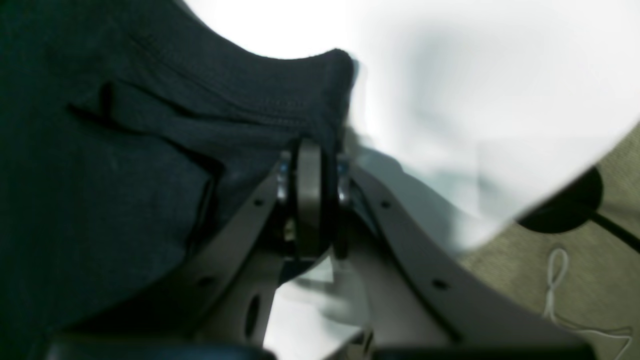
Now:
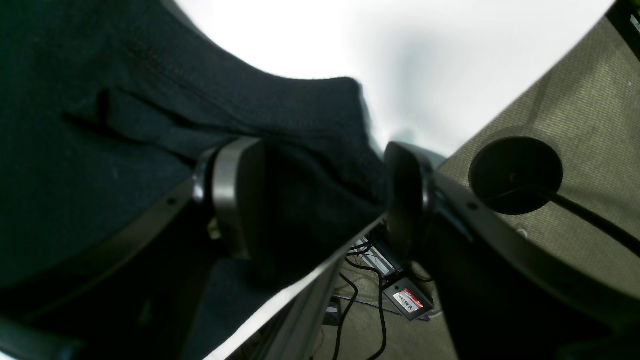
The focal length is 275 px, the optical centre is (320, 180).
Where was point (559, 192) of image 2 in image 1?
[598, 210]
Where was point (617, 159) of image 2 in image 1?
out of view
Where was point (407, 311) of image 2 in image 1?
hidden
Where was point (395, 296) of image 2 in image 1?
hidden
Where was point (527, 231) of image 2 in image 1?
[566, 251]
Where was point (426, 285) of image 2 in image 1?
hidden
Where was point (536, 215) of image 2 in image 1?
[576, 234]
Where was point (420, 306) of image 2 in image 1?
hidden
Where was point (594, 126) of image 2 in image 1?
[635, 140]
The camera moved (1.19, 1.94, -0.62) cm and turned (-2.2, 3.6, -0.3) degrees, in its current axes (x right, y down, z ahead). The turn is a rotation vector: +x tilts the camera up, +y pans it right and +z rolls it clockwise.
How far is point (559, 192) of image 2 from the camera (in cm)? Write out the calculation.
In image 1: (598, 210)
Lens distortion: small
With the camera's turn undone = (598, 210) rotated by (2.2, -3.6, 0.3) degrees = (564, 199)
Disparity in y = 199 − 192 = 7 px, too small to triangulate
Depth ≈ 74.5 cm
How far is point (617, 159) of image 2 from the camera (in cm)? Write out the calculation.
In image 1: out of view, so can't triangulate
Depth ≈ 69.6 cm
